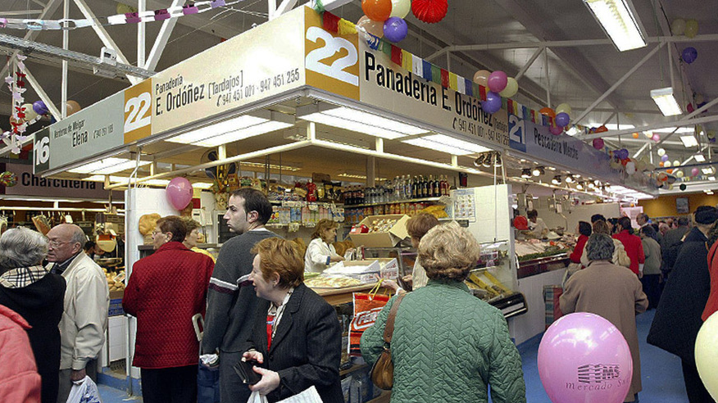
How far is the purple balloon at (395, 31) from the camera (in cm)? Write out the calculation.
Edges: (395, 16), (395, 43)
Actual span ≈ 22.2 cm
Span in pixels = 43 − 16 = 27 px
Focal length ≈ 470 px
Depth = focal length × actual span ÷ span in pixels = 470 × 22.2 ÷ 27 = 386.4 cm
